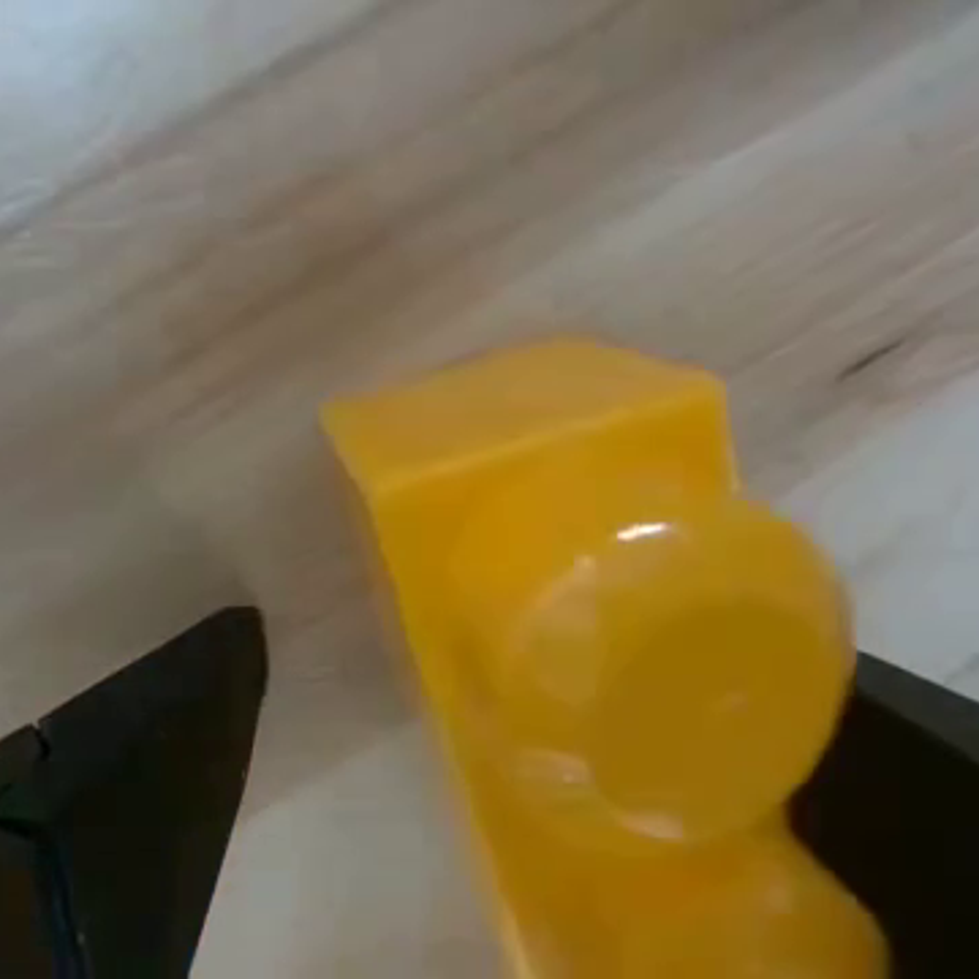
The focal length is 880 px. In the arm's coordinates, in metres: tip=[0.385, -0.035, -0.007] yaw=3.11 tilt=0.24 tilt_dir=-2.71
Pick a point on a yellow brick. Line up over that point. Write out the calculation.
Yellow brick: pixel (599, 640)
Where the gripper would land: (508, 651)
Gap right in the image ≈ -0.008 m (as if seen from straight overhead; perspective puts the point's pixel right of the landing spot)
Gap up in the image ≈ 0.021 m
Image right, in the arm's axes = (cos(yaw), sin(yaw)) = (cos(3.11), sin(3.11)) = (-1.000, 0.032)
Image up, in the arm's axes = (-sin(yaw), cos(yaw)) = (-0.032, -1.000)
Move = gap right · image right + gap up · image up = -0.008 · (-1.000, 0.032) + 0.021 · (-0.032, -1.000) = (0.007, -0.021) m
Goal = tip + move = (0.385, -0.035) + (0.007, -0.021) = (0.392, -0.056) m
Length of the move = √(0.007² + (-0.021)²) = 0.022 m
Lined up before the move (within 0.02 m)? 0.022 ≥ 0.02, so no
